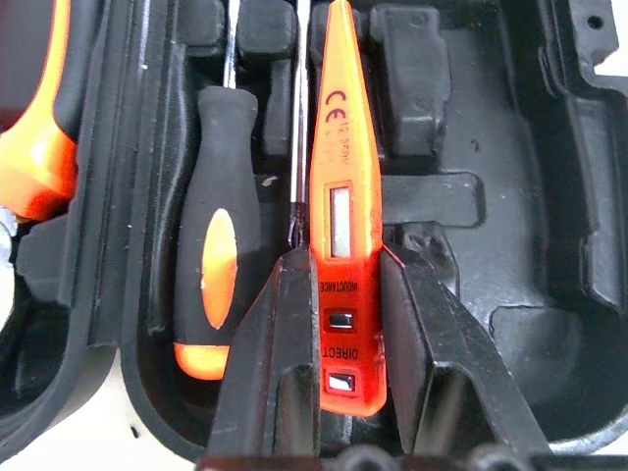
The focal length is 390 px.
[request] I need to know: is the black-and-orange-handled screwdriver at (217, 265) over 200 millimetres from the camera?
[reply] no
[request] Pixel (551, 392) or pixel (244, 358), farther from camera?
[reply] pixel (551, 392)
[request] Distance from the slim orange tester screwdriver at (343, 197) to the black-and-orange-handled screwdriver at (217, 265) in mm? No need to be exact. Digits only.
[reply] 38
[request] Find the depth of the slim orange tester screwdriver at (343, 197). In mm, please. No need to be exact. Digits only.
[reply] 95
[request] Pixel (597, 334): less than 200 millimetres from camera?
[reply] yes
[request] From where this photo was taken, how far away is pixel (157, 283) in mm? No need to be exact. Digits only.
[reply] 104
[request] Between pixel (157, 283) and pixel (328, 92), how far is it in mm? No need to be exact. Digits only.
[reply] 68
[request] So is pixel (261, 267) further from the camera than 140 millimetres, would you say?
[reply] no
